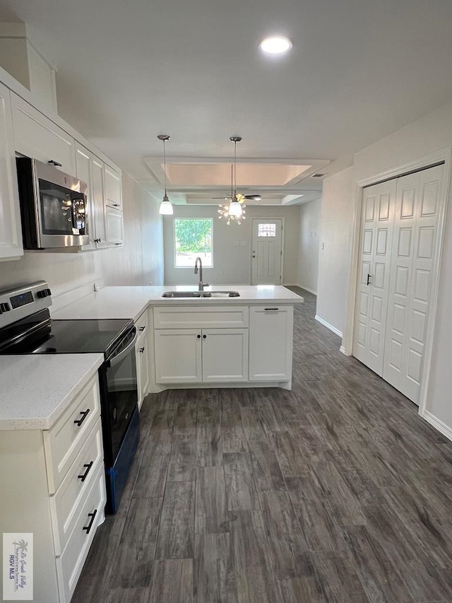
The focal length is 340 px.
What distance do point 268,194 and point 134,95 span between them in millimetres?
5538

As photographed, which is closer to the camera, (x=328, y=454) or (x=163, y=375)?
(x=328, y=454)

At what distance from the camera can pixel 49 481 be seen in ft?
3.79

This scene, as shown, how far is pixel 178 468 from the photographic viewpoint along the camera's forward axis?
219 cm

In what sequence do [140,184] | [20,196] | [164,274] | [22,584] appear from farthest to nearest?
1. [164,274]
2. [140,184]
3. [20,196]
4. [22,584]

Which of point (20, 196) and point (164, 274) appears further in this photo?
point (164, 274)

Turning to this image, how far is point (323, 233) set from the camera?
5.69 m

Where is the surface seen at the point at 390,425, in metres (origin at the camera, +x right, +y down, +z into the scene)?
(1.30, 0.98, 2.71)

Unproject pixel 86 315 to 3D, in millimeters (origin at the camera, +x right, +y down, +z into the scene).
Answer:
(-992, 100, 2438)

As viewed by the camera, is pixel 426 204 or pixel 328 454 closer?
pixel 328 454

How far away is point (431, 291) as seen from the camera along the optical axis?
8.95 ft

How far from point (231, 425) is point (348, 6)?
261cm

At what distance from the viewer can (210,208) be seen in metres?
9.48

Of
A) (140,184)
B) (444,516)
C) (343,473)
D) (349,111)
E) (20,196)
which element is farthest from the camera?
(140,184)

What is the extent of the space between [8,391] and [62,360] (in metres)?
0.32

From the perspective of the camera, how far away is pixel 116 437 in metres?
1.86

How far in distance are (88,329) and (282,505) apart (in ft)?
4.90

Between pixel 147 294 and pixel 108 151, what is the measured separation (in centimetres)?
184

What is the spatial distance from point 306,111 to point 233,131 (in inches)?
29.7

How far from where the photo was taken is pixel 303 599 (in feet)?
4.58

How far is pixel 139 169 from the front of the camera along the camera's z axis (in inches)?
189

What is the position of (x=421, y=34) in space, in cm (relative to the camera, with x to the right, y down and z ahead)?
(97, -133, 171)

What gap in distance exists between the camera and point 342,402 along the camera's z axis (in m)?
3.07
